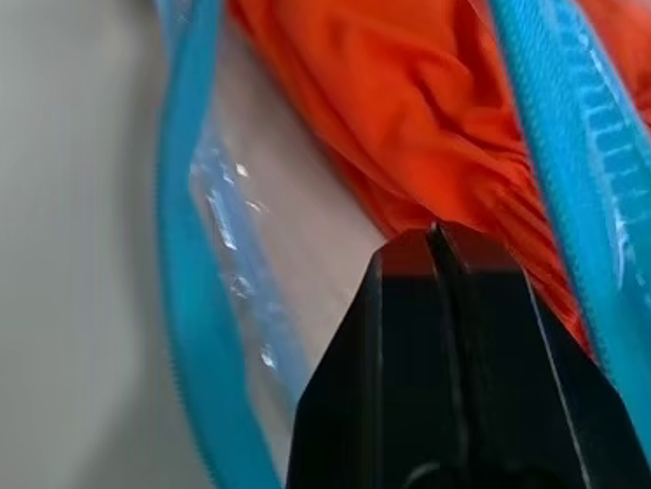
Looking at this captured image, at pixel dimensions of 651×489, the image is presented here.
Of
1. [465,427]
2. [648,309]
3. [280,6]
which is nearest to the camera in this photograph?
[465,427]

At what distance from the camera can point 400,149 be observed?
5.85 inches

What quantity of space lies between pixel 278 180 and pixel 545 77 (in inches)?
2.99

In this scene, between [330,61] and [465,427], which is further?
[330,61]

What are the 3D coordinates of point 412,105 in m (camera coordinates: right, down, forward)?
(0.020, -0.031, 0.152)

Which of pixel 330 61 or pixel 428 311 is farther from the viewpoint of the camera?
pixel 330 61

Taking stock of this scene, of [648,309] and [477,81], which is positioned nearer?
[648,309]

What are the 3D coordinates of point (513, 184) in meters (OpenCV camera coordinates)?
(0.040, -0.013, 0.143)

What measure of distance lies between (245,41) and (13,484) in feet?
0.32

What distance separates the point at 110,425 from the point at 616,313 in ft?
0.28

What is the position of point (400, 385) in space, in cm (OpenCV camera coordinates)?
(0.7, 1.2, 6.2)

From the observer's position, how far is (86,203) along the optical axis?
0.14 m

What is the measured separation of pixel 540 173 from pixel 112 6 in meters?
0.12

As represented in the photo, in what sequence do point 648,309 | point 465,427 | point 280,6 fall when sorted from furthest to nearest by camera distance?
point 280,6 → point 648,309 → point 465,427

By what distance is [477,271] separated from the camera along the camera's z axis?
0.242 ft

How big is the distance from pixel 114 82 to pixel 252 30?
35 mm

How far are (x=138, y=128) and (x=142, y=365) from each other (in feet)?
0.18

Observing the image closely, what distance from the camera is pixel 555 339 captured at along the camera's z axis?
68mm

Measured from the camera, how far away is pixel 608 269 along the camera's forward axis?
0.09 m

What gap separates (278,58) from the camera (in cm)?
14.7

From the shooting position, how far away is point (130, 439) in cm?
12.2

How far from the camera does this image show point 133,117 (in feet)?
0.51

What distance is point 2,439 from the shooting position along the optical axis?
11.8cm
